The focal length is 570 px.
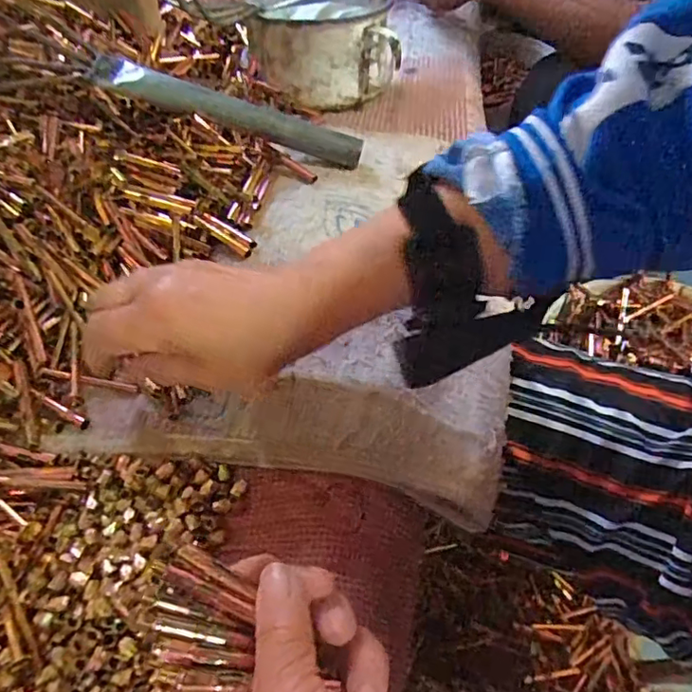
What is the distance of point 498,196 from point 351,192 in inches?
8.34

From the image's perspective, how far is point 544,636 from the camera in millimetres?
610

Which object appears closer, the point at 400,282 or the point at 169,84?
the point at 400,282

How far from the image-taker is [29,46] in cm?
50.3

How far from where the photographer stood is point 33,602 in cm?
28.1

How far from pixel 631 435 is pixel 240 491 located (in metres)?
0.258

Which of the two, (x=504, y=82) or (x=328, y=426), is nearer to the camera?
(x=328, y=426)

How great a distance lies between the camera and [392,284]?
288 millimetres

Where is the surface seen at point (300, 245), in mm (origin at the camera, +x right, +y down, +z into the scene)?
(-33, -72, 411)

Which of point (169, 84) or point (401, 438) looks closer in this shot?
point (401, 438)

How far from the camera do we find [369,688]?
208 millimetres

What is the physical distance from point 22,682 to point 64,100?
0.427m

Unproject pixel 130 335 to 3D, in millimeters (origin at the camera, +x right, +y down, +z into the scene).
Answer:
(-107, -5, 284)

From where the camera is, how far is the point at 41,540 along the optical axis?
0.307 metres

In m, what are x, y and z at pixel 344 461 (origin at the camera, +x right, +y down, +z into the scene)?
(-0.001, 0.063, 0.312)

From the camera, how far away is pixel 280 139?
0.461 meters

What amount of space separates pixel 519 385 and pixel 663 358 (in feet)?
1.012

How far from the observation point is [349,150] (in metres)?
0.466

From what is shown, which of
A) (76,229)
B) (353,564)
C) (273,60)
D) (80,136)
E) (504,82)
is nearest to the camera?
(76,229)

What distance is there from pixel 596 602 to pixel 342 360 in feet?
1.673

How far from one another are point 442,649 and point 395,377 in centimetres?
37.9

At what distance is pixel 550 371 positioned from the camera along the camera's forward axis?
411 millimetres

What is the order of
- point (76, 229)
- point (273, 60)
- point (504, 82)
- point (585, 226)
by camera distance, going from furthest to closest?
point (504, 82) → point (273, 60) → point (76, 229) → point (585, 226)
